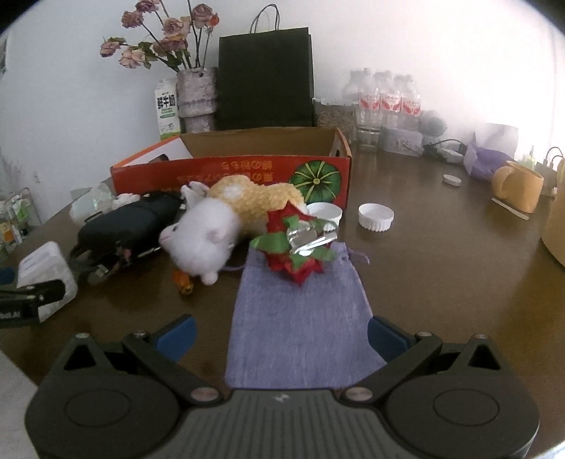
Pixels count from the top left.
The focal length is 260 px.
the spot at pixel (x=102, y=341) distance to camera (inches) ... 6.3
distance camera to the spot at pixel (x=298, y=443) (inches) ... 1.6
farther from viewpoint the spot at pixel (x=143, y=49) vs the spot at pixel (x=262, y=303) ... spot at pixel (x=143, y=49)
